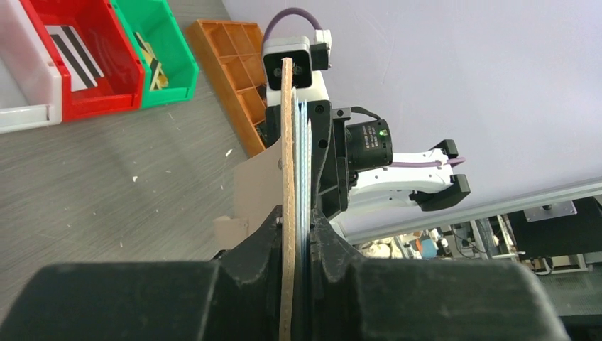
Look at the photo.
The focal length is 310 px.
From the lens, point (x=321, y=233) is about 103 mm away.
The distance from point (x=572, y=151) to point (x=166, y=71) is 926 mm.
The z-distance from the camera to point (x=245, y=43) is 824 mm.
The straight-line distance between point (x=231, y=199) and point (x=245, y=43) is 440 mm.
